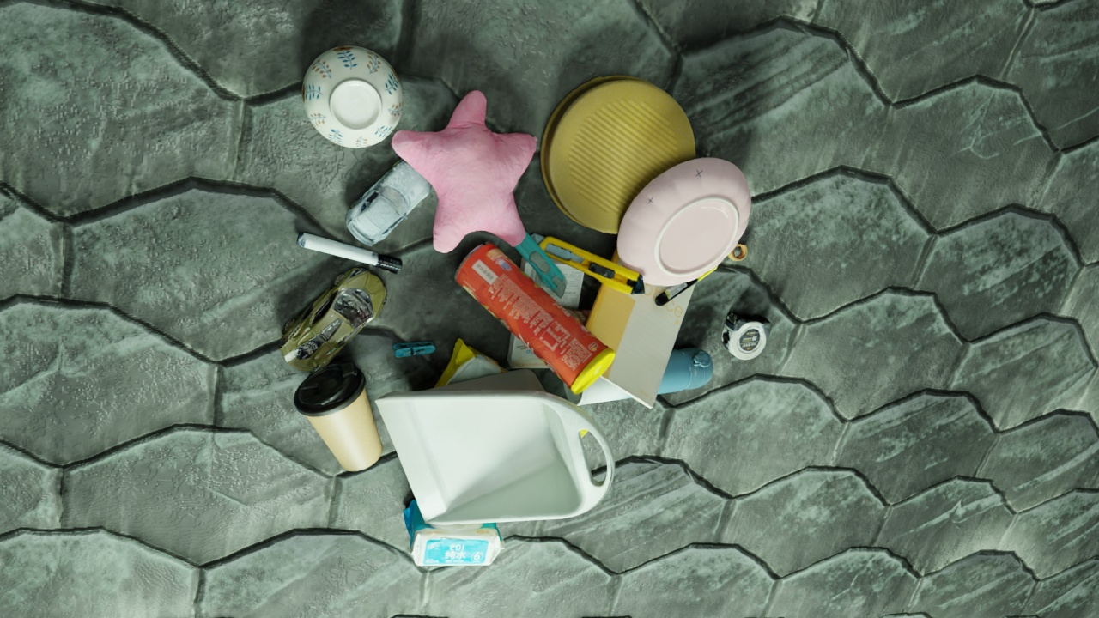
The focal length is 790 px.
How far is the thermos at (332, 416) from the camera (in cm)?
102.9
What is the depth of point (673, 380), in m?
1.088
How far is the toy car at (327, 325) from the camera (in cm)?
99.4
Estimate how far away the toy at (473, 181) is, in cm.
95.0
